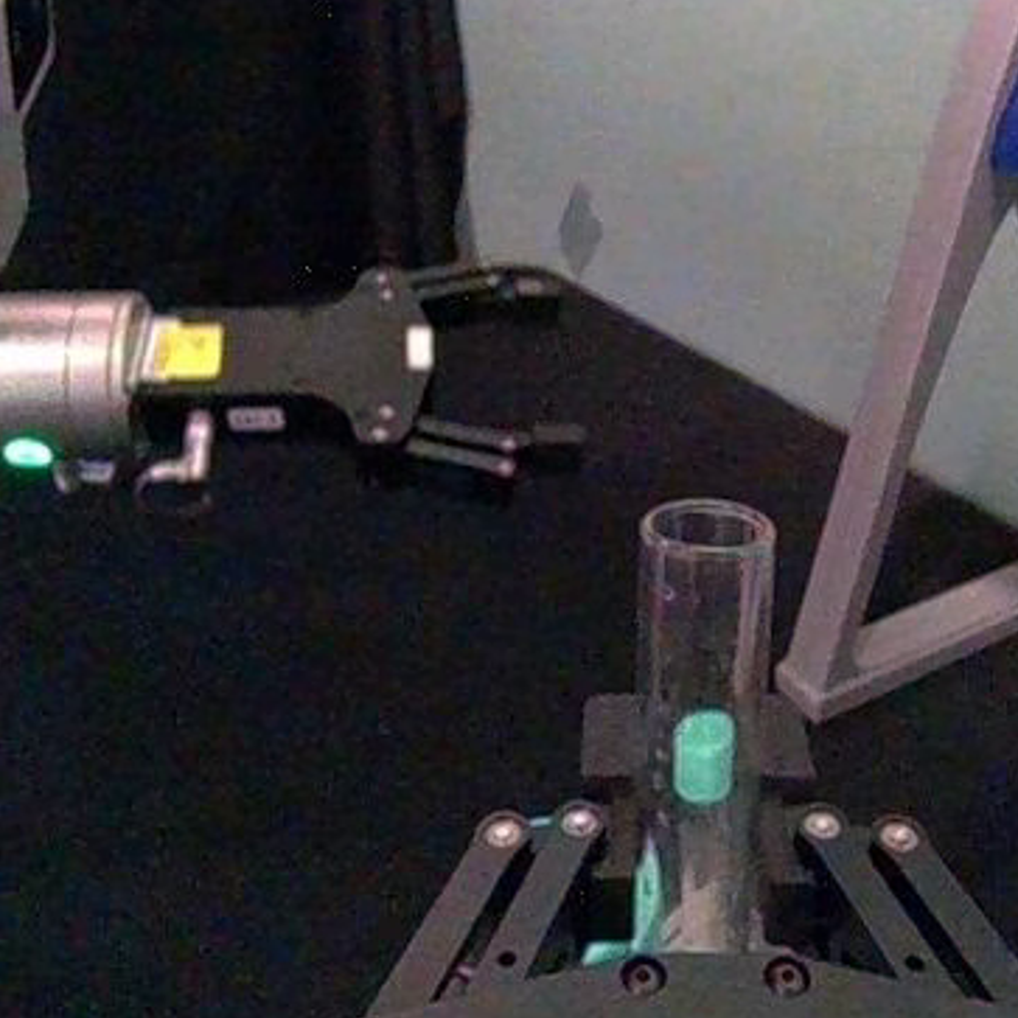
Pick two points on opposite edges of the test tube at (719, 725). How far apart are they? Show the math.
True size ~ 1.4 cm
Endpoints: (647, 725), (759, 726)
Apparent size = sqrt((759 - 647)**2 + (726 - 725)**2) = 112 px
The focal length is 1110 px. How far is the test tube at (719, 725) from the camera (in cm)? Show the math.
Depth = focal length * true size / apparent size = 1110 * 1.4 / 112 = 13.9 cm
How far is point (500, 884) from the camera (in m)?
0.13
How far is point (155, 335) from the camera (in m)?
0.38
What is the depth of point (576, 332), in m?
0.78
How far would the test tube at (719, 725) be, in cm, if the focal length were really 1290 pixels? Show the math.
Depth = focal length * true size / apparent size = 1290 * 1.4 / 112 = 16.1 cm
